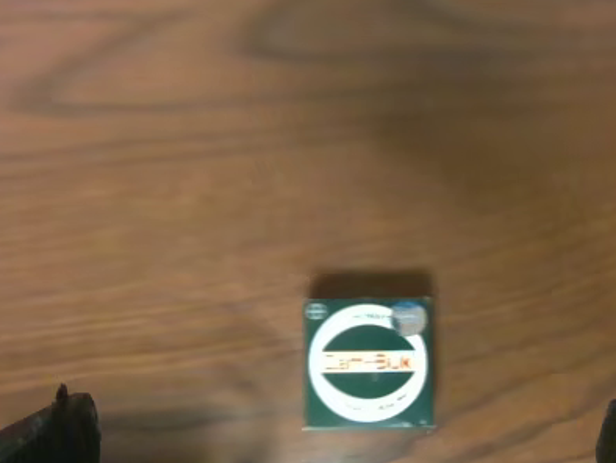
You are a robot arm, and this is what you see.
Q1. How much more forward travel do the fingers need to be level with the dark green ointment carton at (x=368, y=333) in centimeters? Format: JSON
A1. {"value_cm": 13.6}

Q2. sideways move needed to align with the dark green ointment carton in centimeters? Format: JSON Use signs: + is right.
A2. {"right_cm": 0.9}

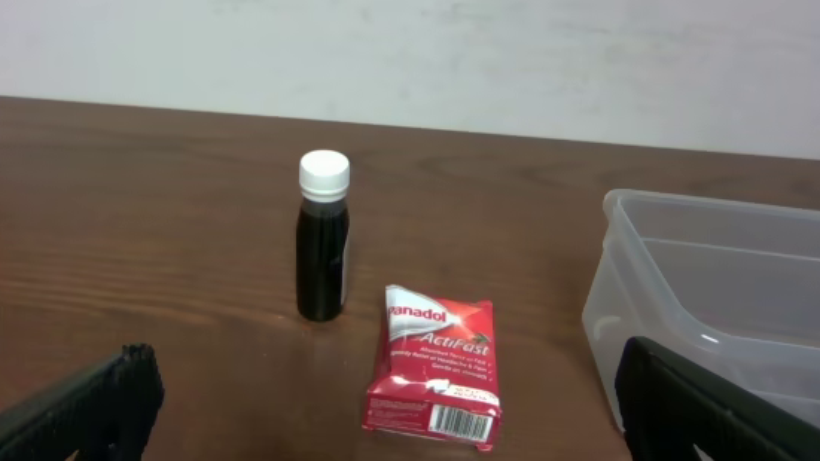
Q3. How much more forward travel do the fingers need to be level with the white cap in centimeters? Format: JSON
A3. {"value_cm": 18.8}

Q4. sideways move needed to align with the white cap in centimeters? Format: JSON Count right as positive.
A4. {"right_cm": -3.0}

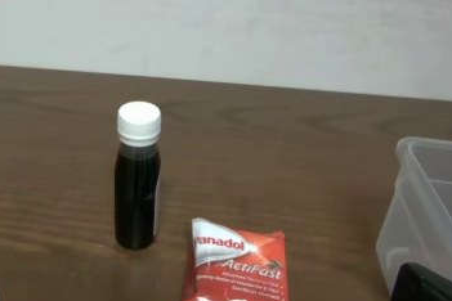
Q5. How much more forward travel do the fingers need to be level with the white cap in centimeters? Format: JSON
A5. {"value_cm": 18.9}

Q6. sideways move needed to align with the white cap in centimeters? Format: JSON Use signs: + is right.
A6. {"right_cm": -3.0}

